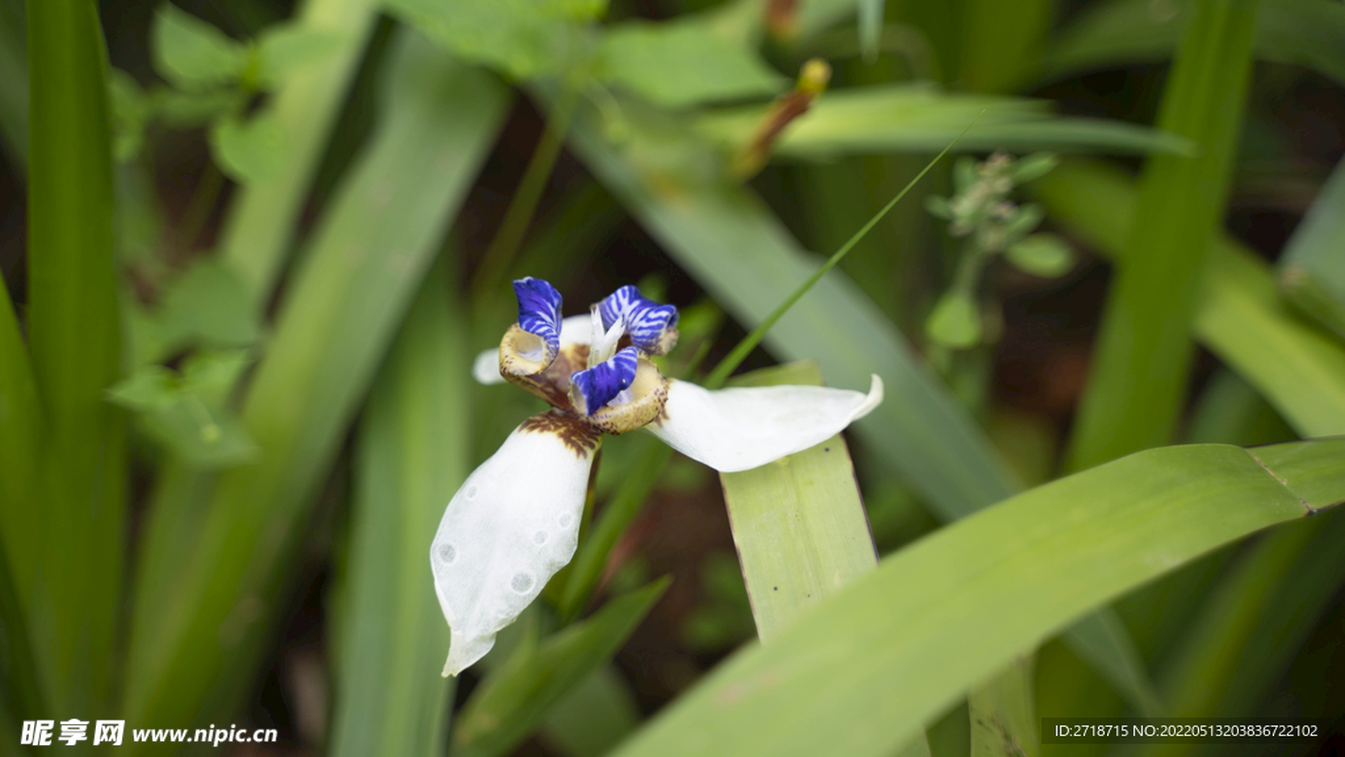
[request] Say which is nearer to the lens: the spot at (0, 0) or the white flower @ (568, 439).
[reply] white flower @ (568, 439)
[request] Tell me the distance between the broad green leaf @ (306, 390) and the white flower @ (568, 439). I need it in cm. Digits only.
[reply] 8.3
[request] How far away from the viewer does the small green sprig sit (cm)? Digits only.
[reply] 18.2
[request] From the viewpoint of this shot, is the broad green leaf @ (306, 390) under 10 centimeters away? True or false?
[reply] False.
[request] Tell me how far into the scene the spot at (833, 564) sits, measured from the camera. I need it in cm. Digits only.
[reply] 12.8
[request] How far away does the spot at (1323, 350) sit from the point where this was shot (cm)? Digits only.
[reply] 17.7
[request] Give the depth of the spot at (193, 397) relative to the camera. I need it in cm. Digits only.
[reply] 15.7
